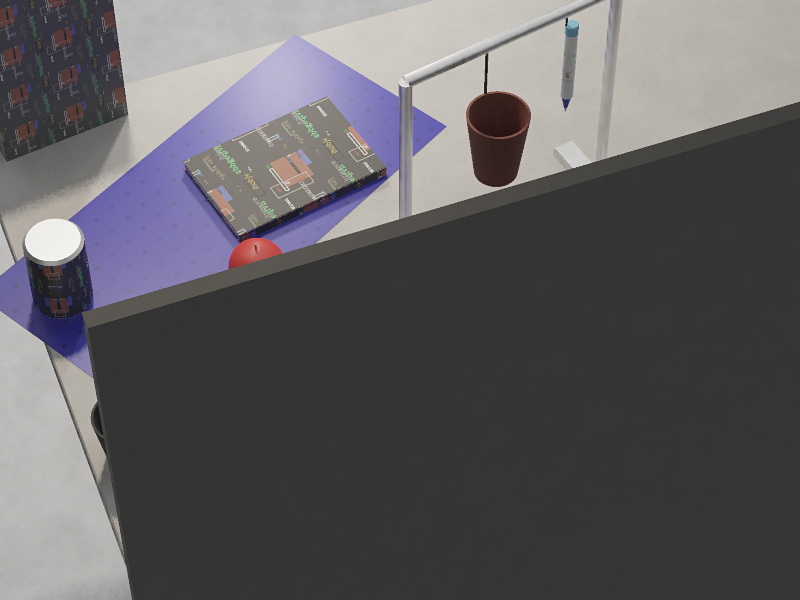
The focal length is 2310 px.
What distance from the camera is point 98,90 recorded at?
2.980 metres

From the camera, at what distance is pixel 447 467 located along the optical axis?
100.91 inches

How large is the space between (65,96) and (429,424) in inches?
30.24

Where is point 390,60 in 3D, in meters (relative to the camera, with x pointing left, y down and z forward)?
(0.013, -0.322, 3.104)

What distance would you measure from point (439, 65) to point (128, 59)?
6.029 feet

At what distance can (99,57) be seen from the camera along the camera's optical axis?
2939mm

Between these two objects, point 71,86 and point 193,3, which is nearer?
point 71,86

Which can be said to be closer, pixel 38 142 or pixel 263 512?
pixel 263 512

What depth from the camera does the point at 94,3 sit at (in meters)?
2.867

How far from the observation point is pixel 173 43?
4.365m

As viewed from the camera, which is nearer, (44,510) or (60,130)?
(60,130)

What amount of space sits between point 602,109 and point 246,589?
73.9 cm

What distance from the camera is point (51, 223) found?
2.779 m

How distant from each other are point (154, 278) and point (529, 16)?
0.667m

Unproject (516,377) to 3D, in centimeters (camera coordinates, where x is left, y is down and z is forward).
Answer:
(-12.5, 8.3, 248.0)

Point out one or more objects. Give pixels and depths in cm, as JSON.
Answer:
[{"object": "can", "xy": [58, 268], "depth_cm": 274.8}, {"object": "cup", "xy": [497, 136], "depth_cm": 273.2}]

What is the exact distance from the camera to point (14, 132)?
2958 mm

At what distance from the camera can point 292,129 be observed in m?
3.004
